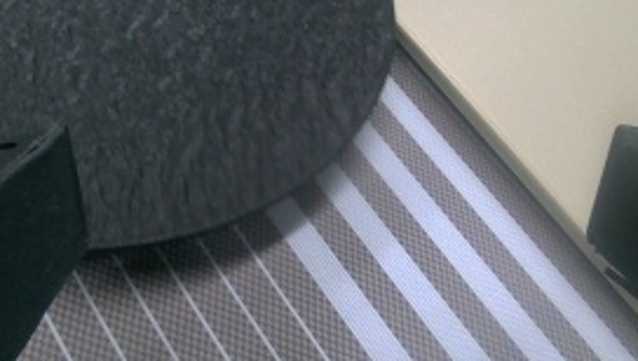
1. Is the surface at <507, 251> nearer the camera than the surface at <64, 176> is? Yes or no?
no
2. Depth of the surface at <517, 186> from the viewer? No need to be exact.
It's 0.20 m away.
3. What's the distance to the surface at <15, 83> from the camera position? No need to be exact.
Roughly 0.17 m from the viewpoint.
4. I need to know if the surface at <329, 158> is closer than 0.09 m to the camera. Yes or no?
no
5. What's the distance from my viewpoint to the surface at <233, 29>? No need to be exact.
I'd estimate 0.20 m.
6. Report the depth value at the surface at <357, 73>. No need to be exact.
It's about 0.19 m away.
